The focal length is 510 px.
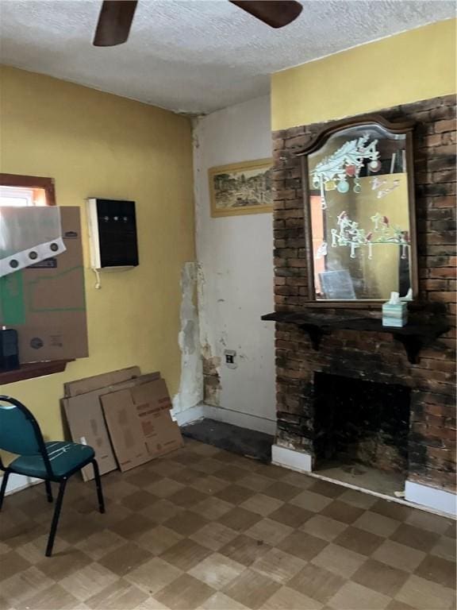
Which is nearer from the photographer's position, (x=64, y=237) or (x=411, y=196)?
(x=411, y=196)

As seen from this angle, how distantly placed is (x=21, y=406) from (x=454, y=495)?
2.18 m

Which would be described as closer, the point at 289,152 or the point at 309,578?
the point at 309,578

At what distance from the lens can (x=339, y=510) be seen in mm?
2756

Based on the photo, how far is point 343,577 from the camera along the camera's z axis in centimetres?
222

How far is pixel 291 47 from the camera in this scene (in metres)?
2.73

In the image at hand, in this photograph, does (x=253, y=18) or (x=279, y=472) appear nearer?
(x=253, y=18)

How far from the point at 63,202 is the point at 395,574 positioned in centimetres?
272

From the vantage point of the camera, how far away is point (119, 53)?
2.77 meters

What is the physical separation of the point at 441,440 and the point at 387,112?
1.72 m

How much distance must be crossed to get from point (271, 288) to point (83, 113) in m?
1.72

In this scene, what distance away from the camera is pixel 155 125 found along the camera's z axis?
3748 mm

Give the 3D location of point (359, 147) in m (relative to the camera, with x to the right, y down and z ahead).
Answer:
(0.70, -0.84, 2.72)

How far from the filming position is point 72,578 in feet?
7.43

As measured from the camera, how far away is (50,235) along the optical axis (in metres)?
3.09

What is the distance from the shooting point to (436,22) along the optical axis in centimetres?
246

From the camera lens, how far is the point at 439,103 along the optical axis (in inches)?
98.4

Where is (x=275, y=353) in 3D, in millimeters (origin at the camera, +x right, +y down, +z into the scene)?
(306, 316, 3324)

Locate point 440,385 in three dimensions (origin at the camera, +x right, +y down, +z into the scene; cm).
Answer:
(109, 41, 263)

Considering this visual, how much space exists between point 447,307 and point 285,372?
110 centimetres

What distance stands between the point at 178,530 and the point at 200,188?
252 cm
